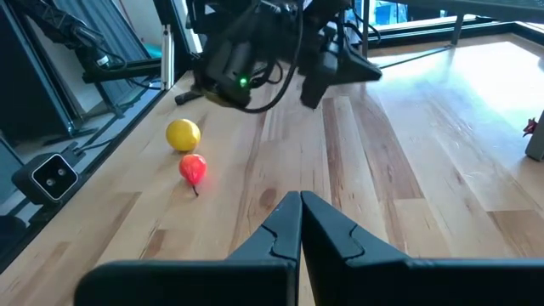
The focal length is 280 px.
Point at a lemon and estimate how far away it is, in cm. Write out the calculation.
Position in the image: (182, 130)
Endpoints: (166, 135), (200, 135)
Apparent span = 200 - 166 = 34 px
True span ≈ 4.5 cm
Depth = focal length · true span / apparent span = 280 · 4.5 / 34 = 37.1 cm
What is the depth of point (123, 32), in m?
2.783
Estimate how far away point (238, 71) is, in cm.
29.3
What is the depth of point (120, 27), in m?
2.731
